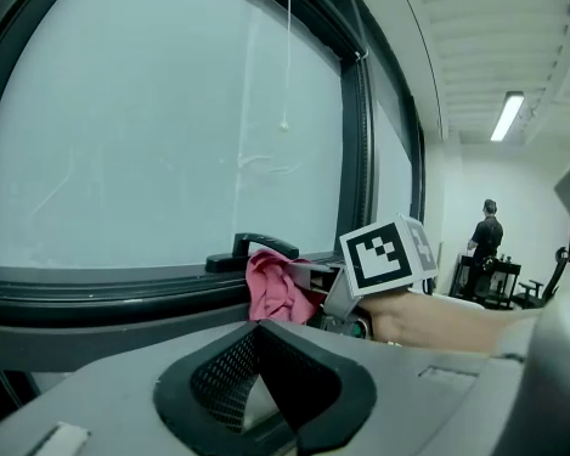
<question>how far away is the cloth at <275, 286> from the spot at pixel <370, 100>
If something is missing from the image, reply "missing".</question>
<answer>67.7 cm</answer>
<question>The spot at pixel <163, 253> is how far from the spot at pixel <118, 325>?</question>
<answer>12.0 cm</answer>
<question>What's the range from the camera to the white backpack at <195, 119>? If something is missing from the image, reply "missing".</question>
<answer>missing</answer>
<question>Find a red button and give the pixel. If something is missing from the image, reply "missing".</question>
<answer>missing</answer>
